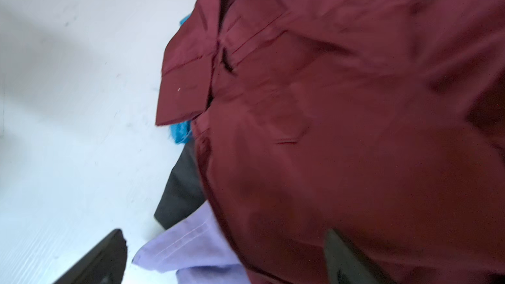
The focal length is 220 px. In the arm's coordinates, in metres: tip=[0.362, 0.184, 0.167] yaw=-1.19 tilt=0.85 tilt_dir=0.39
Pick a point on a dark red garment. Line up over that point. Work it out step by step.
Dark red garment: pixel (345, 96)
Going straight down, the gripper lands at: (221, 229)
Gap right in the image ≈ 0.086 m
Gap up in the image ≈ 0.080 m
Image right, in the arm's axes = (cos(yaw), sin(yaw)) = (cos(-1.19), sin(-1.19)) = (0.372, -0.928)
Image up, in the arm's axes = (-sin(yaw), cos(yaw)) = (0.928, 0.372)
Move = gap right * image right + gap up * image up = 0.086 * (0.372, -0.928) + 0.080 * (0.928, 0.372) = (0.106, -0.050) m
Goal = tip + move = (0.362, 0.184) + (0.106, -0.050) = (0.468, 0.134) m
Length of the move = sqrt(0.106^2 + (-0.050)^2) = 0.117 m
Lined up to begin with (within 0.02 m)? 0.117 >= 0.02, so no
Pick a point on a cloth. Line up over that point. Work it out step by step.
Cloth: pixel (193, 251)
Going straight down, the gripper lands at: (221, 229)
Gap right in the image ≈ -0.022 m
Gap up in the image ≈ -0.017 m
Image right, in the arm's axes = (cos(yaw), sin(yaw)) = (cos(-1.19), sin(-1.19)) = (0.372, -0.928)
Image up, in the arm's axes = (-sin(yaw), cos(yaw)) = (0.928, 0.372)
Move = gap right * image right + gap up * image up = -0.022 * (0.372, -0.928) + (-0.017) * (0.928, 0.372) = (-0.024, 0.014) m
Goal = tip + move = (0.362, 0.184) + (-0.024, 0.014) = (0.338, 0.198) m
Length of the move = sqrt((-0.024)^2 + 0.014^2) = 0.028 m
Lined up to begin with (within 0.02 m)? 0.028 >= 0.02, so no
